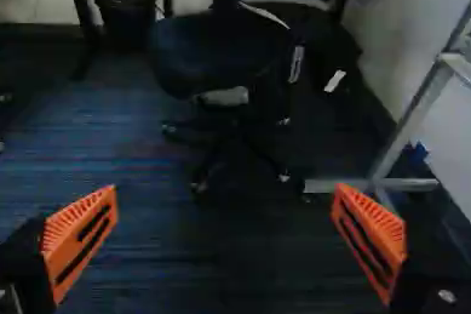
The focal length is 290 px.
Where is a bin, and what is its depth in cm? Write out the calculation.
Location: (126, 7)
Edges: (102, 15), (155, 15)
Span in the image = 155 − 102 = 53 px
Real span ≈ 32.5 cm
Depth = focal length × real span ÷ span in the image = 290 × 32.5 ÷ 53 = 177.8 cm
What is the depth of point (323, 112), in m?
1.587
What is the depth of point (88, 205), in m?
0.158
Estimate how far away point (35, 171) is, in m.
1.219
